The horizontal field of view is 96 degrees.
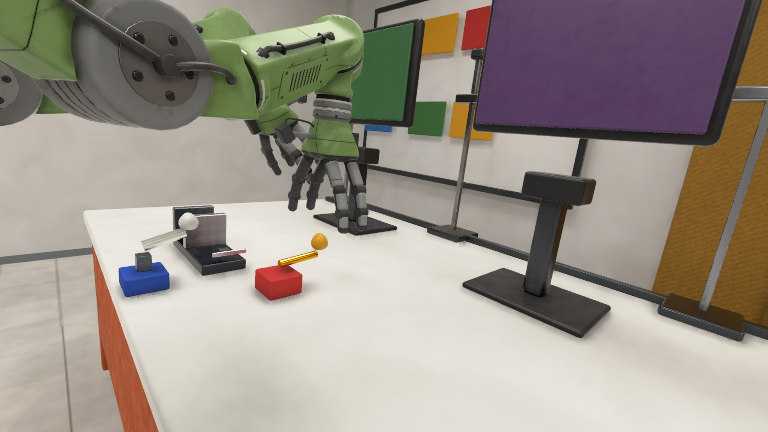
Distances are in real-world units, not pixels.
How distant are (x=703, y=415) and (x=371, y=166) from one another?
3.634 m

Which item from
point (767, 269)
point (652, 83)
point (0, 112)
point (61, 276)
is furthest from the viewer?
point (61, 276)

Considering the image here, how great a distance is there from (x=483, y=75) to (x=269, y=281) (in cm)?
85.1

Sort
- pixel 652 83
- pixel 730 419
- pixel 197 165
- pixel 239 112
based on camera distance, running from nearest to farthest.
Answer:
pixel 239 112 < pixel 730 419 < pixel 652 83 < pixel 197 165

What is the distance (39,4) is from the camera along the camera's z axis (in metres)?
0.202

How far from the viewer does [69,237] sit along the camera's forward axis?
2.953 m

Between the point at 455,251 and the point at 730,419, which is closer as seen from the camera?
the point at 730,419

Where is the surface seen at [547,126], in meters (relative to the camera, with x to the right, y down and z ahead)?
(0.440, -0.241, 0.928)

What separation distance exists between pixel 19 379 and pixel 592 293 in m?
2.378

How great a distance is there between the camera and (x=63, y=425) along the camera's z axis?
1.333 metres

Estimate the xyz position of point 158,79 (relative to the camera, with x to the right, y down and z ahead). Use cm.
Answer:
(-16.7, -10.1, 25.6)

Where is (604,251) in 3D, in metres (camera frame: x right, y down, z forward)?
(1.588, 0.256, 2.483)

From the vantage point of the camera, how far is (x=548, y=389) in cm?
63.2

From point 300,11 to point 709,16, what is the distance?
4.038m

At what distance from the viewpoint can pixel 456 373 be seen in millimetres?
648

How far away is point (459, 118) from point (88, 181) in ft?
10.709

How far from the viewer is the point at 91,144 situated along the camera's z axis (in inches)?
114.74

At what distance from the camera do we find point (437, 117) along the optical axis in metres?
3.264

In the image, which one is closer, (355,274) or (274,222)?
(355,274)

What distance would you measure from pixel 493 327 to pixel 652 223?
2093 millimetres

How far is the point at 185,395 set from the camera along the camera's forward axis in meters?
0.528

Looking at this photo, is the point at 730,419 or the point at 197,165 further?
the point at 197,165

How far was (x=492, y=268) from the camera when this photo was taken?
4.114ft
